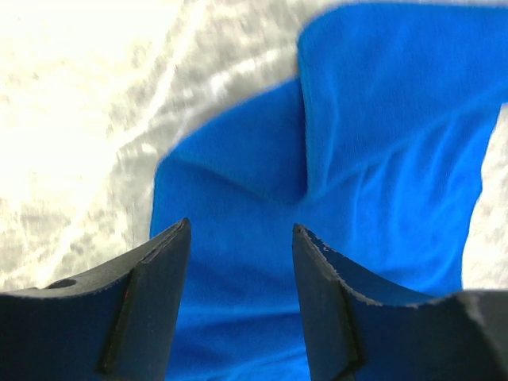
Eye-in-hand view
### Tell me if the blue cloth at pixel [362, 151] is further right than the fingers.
yes

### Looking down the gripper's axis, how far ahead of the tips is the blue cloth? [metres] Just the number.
0.082

